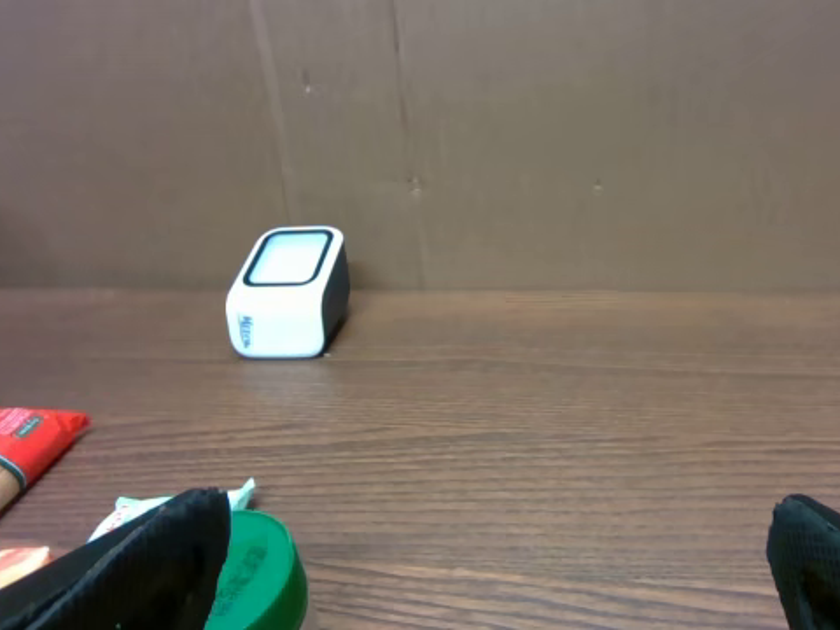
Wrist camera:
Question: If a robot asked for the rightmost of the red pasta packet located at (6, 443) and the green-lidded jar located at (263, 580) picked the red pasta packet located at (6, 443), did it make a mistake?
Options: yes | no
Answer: yes

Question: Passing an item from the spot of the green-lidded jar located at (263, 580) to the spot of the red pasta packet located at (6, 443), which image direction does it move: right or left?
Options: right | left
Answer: left

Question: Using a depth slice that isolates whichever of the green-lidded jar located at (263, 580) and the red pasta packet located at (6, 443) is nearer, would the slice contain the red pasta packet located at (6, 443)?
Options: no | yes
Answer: no

